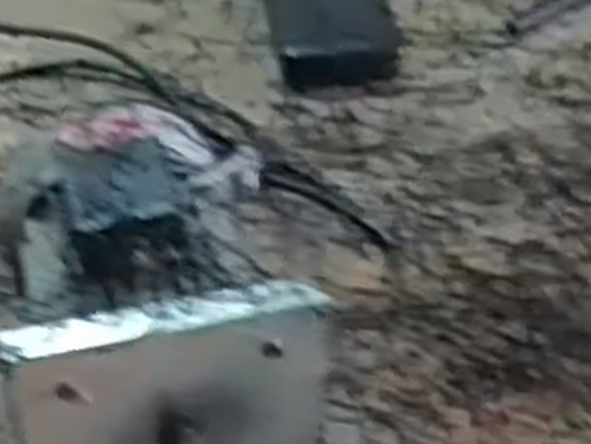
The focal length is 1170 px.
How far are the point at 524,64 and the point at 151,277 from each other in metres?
0.369

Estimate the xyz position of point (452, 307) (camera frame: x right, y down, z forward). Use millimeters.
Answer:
(77, 42, 576)

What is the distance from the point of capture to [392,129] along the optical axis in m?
0.671

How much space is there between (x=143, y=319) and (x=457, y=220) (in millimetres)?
263

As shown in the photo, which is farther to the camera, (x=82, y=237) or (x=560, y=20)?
(x=560, y=20)

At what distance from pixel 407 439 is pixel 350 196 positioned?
0.158m

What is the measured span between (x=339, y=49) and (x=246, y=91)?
5.9 cm

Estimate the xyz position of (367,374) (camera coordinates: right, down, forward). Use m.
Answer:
(0.034, 0.071, 0.544)

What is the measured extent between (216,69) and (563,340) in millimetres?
272

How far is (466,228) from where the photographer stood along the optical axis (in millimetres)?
617

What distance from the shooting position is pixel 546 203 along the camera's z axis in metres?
0.632

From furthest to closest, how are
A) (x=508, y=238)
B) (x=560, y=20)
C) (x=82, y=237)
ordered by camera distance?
(x=560, y=20) > (x=508, y=238) > (x=82, y=237)

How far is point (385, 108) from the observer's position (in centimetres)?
68.6

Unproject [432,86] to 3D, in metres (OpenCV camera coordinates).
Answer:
(0.081, -0.080, 0.704)

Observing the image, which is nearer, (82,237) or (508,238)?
(82,237)

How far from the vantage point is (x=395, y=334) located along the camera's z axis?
562 mm

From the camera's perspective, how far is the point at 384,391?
0.536 metres

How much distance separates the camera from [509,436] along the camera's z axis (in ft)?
1.710

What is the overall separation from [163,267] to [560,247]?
25.4 centimetres

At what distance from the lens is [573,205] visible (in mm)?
632

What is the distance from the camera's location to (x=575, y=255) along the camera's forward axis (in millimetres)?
605

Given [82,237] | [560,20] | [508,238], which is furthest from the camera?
[560,20]
